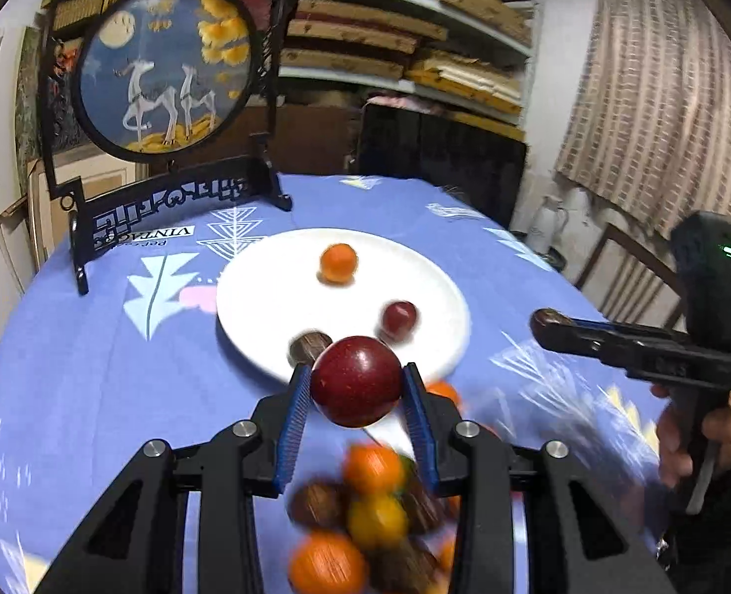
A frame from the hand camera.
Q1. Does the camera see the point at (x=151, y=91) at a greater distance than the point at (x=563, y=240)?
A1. No

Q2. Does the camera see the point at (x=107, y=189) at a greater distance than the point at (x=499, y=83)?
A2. No

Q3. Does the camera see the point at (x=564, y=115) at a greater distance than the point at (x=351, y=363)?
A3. Yes

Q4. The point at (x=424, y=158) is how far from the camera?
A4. About 1265 millimetres

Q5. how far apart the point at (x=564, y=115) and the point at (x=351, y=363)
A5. About 1843 millimetres

